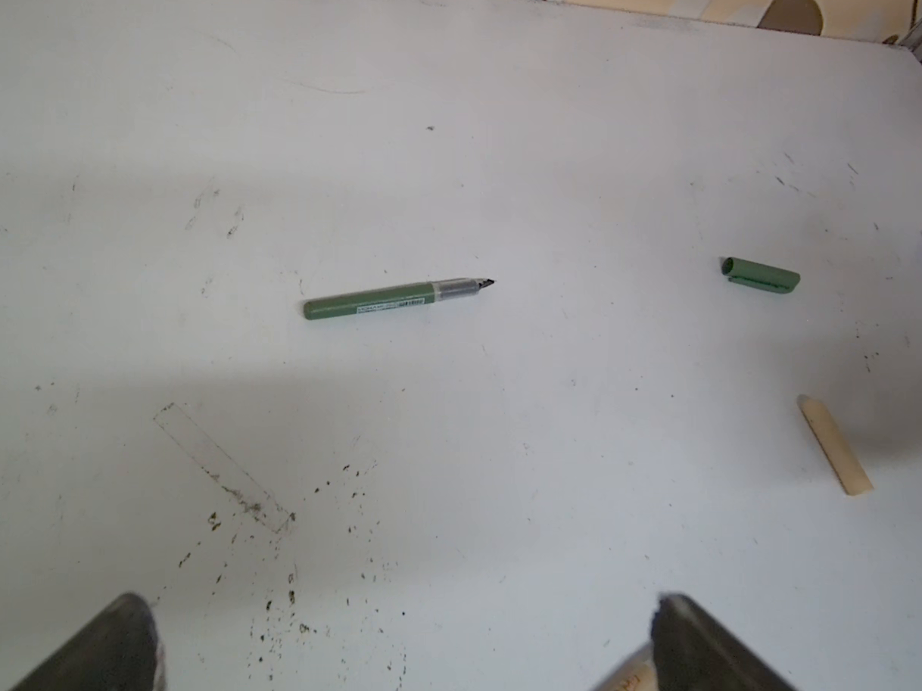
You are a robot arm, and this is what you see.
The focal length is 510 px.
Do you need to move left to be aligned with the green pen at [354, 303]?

Yes

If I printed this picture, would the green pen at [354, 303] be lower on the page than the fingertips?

No.

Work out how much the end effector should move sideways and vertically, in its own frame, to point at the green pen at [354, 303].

It's 0.027 m to the left and 0.031 m down in the gripper's frame.

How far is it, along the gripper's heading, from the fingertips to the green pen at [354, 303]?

Around 0.216 m to go.

